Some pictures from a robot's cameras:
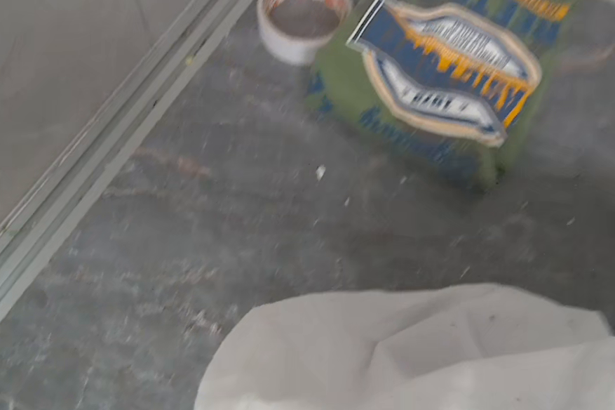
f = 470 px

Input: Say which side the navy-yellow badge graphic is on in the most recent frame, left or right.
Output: Right.
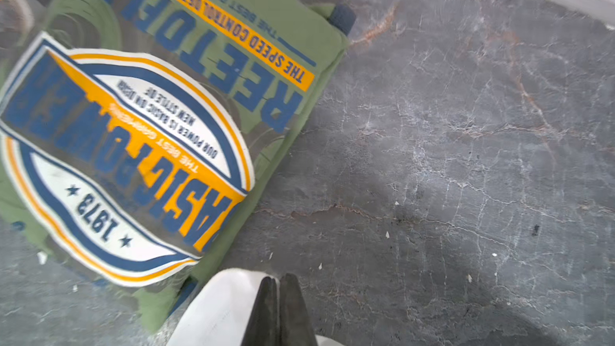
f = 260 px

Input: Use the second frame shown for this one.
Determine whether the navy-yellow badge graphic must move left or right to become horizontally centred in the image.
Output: Right.
